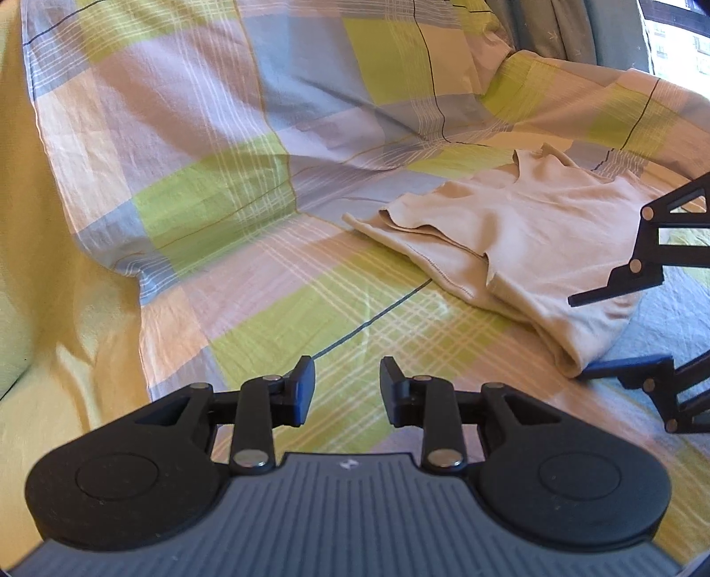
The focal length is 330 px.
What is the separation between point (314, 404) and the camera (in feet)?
0.590

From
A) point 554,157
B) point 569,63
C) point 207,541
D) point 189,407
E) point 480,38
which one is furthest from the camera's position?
point 480,38

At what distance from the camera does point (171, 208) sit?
0.942 feet

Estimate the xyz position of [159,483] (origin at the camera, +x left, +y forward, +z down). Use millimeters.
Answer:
(34, 45, 36)

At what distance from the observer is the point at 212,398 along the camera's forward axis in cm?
9.0

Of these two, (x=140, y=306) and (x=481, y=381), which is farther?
(x=140, y=306)

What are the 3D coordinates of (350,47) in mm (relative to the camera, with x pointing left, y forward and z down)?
(-3, 365, -317)

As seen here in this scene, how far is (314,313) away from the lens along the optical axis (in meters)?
0.242

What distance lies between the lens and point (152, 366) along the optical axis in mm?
234

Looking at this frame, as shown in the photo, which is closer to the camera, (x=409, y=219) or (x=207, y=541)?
(x=207, y=541)

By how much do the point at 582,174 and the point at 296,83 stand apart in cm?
36.8

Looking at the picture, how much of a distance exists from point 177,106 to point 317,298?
228mm

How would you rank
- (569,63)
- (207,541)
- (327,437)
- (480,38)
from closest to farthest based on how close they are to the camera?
(207,541)
(327,437)
(569,63)
(480,38)

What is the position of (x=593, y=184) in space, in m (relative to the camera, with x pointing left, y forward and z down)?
(-0.294, 0.305, -0.118)

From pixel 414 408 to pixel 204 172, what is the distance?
0.297 metres

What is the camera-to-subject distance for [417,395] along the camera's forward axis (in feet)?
0.329

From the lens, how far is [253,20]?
0.868 feet

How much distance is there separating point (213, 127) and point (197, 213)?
0.291 ft

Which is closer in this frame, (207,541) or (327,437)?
(207,541)

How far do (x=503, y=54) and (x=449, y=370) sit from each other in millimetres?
714

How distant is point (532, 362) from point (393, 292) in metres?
0.113

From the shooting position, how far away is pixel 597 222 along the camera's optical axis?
10.01 inches

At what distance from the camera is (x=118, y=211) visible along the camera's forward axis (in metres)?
0.252
